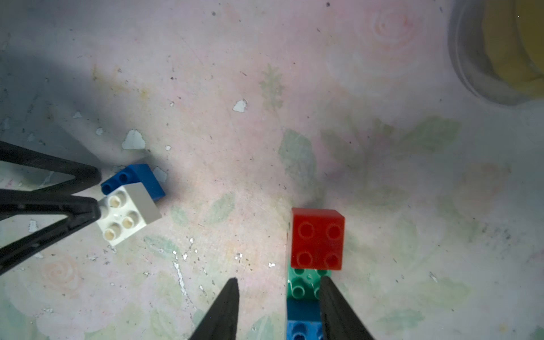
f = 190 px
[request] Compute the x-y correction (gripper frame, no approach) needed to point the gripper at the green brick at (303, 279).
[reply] 0.8 in to the right; 1.4 in down
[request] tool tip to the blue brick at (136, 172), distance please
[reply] 5.5 in
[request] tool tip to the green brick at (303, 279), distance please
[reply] 2.0 in
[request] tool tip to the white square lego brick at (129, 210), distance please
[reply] 4.7 in
